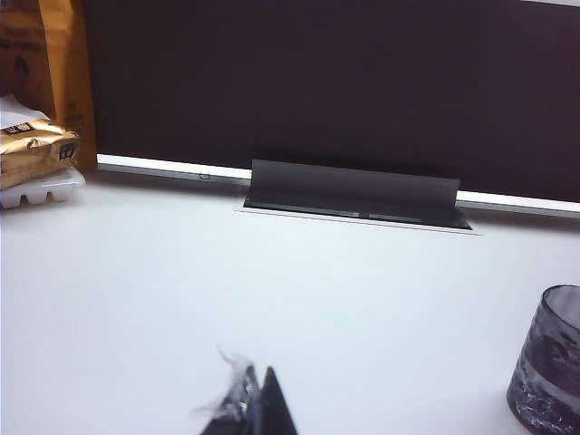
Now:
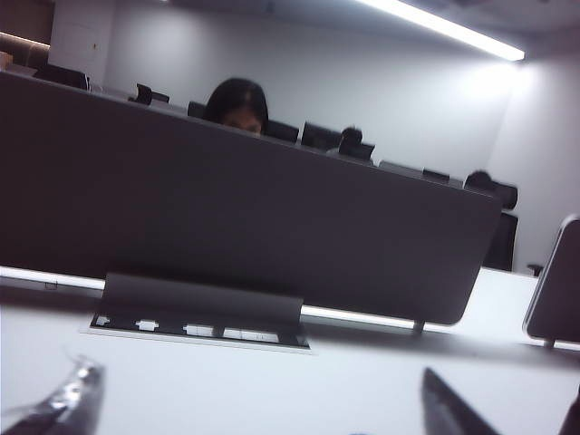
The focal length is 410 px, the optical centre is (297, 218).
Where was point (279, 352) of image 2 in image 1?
[437, 232]
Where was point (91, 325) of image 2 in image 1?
[244, 206]
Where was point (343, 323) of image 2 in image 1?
[508, 209]
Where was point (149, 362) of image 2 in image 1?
[302, 236]
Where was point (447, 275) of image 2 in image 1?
out of view
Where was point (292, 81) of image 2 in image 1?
out of view
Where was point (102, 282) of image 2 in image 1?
[249, 171]
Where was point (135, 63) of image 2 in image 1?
out of view
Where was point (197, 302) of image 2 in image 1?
[341, 186]
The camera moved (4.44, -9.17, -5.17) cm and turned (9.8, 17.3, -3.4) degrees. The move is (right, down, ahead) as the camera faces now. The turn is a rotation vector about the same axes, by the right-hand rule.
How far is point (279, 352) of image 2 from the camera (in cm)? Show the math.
Match in image 1: (437, 232)
Lens distortion: small
With the camera's turn undone = (437, 232) rotated by (-9.8, -17.3, 3.4) degrees = (306, 306)
Parallax in y = 306 − 352 = -46 px
Pixels from centre = 306 − 218 = 88 px
Depth = (focal length × move down − pixels from centre × move ahead) ÷ parallax = (410 × (-9.17) − 88 × (-5.17)) ÷ (-46) = (-3759.7 − (-454.96)) ÷ (-46) = -3304.74 ÷ (-46) = 71.8 cm
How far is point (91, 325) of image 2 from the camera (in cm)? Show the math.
Match in image 1: (244, 206)
Lens distortion: small
With the camera's turn undone = (244, 206) rotated by (-9.8, -17.3, 3.4) degrees = (106, 272)
Parallax in y = 272 − 325 = -53 px
Pixels from centre = 272 − 218 = 54 px
Depth = (focal length × move down − pixels from centre × move ahead) ÷ parallax = (410 × (-9.17) − 54 × (-5.17)) ÷ (-53) = (-3759.7 − (-279.18)) ÷ (-53) = -3480.52 ÷ (-53) = 65.7 cm
